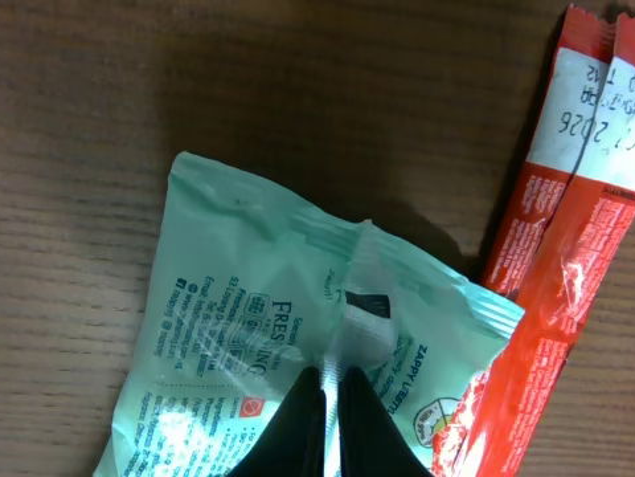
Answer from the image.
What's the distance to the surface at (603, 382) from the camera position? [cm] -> 12.3 centimeters
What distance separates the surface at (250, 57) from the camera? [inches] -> 3.5 inches
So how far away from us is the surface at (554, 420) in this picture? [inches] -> 5.0 inches
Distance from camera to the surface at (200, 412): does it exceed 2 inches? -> Yes
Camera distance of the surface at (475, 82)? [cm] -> 9.3 centimeters
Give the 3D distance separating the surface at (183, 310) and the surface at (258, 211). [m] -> 0.026 meters
